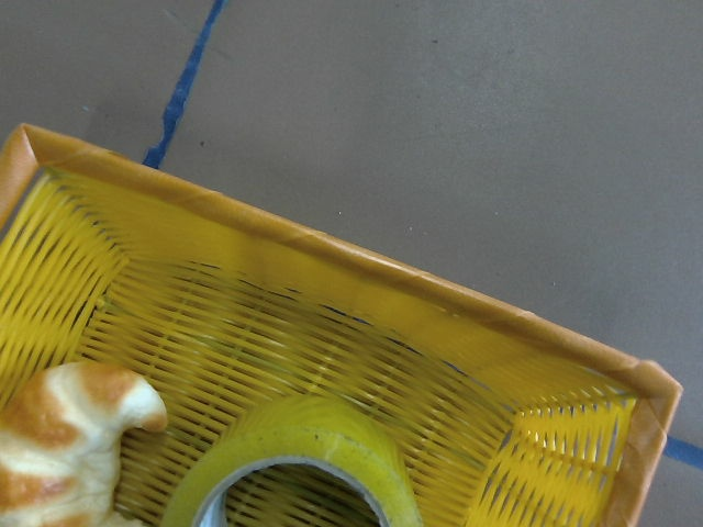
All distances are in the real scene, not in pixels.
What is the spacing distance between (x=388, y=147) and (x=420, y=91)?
0.035 metres

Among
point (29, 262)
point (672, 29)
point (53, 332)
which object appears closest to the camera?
point (29, 262)

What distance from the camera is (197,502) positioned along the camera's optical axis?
0.203 meters

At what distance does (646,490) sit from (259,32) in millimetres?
282

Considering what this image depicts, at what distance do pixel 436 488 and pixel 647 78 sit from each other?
0.242 m

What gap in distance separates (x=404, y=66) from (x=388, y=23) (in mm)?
26

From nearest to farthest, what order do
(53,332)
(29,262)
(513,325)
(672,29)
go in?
(513,325), (29,262), (53,332), (672,29)

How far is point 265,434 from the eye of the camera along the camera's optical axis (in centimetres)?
20.5

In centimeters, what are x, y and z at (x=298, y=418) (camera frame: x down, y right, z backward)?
(6.6, -2.3, -21.5)

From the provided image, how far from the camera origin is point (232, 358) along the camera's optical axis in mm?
256

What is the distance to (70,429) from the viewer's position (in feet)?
0.712

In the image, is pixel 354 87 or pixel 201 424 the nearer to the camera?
pixel 201 424

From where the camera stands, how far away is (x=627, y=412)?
0.205 metres

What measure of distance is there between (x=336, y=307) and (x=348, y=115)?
104 mm

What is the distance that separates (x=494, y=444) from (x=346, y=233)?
0.130m

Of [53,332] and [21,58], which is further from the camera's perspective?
[21,58]

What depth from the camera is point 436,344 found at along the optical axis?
24.1 cm

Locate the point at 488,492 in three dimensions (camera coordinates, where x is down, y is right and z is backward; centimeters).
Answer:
(11.2, 6.6, -24.6)

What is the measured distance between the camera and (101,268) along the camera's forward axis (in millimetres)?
251

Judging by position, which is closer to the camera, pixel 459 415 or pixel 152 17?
pixel 459 415

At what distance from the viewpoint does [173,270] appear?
0.259 m

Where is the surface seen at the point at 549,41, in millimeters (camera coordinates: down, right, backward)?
(-120, 107, -275)

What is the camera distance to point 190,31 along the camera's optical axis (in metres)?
0.279
